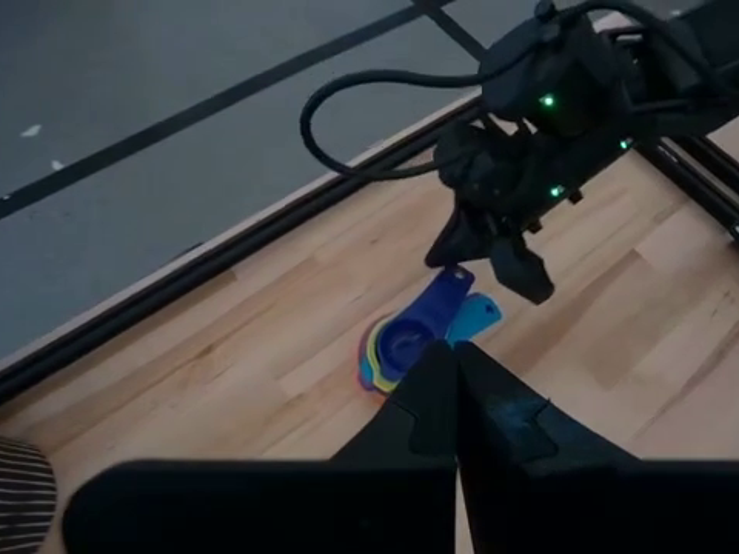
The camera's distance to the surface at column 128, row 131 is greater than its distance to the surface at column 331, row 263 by 117 cm.
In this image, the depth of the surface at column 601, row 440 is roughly 6 cm.
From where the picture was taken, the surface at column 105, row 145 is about 169 cm away.
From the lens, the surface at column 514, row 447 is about 6 cm away.
